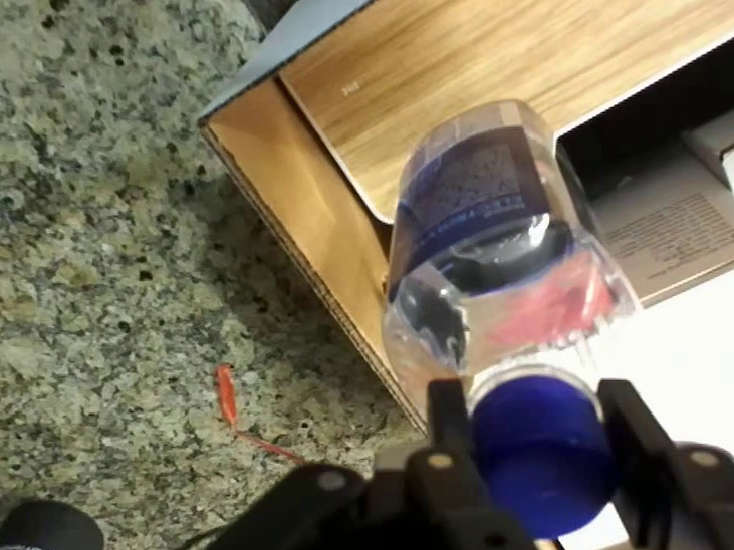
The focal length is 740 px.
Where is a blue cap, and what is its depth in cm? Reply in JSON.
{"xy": [542, 448], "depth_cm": 14.6}
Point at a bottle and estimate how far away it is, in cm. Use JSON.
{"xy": [511, 295], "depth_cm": 17.9}
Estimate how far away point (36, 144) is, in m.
0.374
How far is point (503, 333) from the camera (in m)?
0.178
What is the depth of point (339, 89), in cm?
31.1
